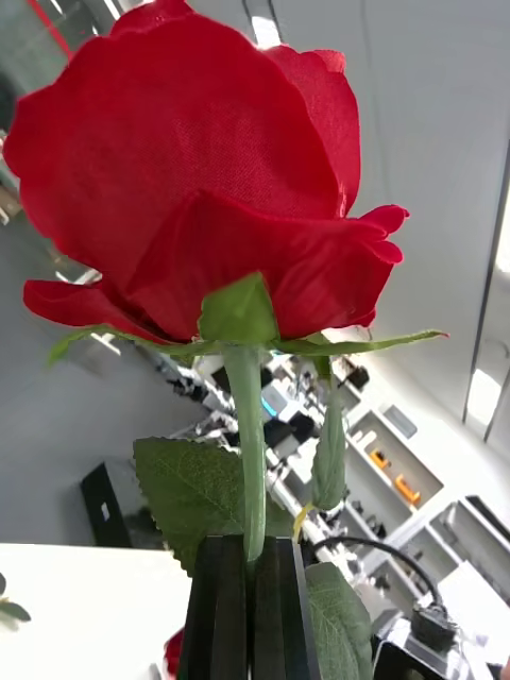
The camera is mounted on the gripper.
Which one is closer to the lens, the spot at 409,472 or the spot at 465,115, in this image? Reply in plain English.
The spot at 465,115, I think.
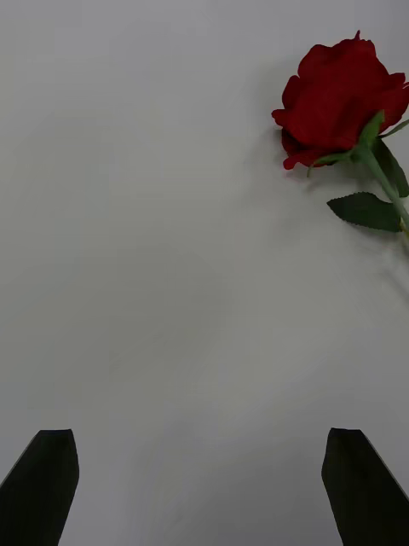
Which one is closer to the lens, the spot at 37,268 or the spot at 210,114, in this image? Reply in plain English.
The spot at 37,268, I think.
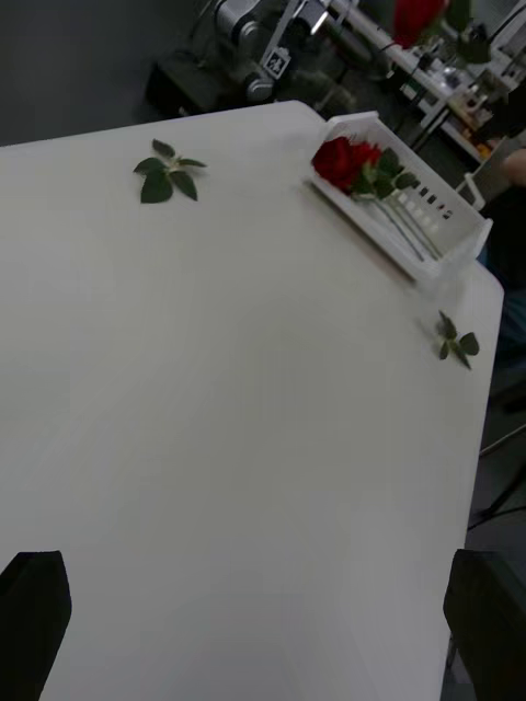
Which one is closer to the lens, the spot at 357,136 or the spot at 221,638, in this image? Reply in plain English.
The spot at 221,638, I think.
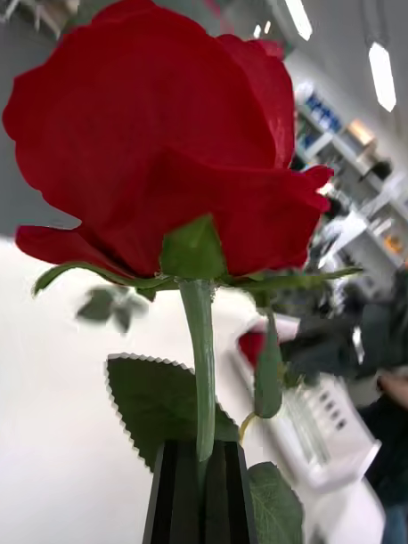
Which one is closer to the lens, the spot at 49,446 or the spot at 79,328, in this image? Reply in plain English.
The spot at 49,446, I think.
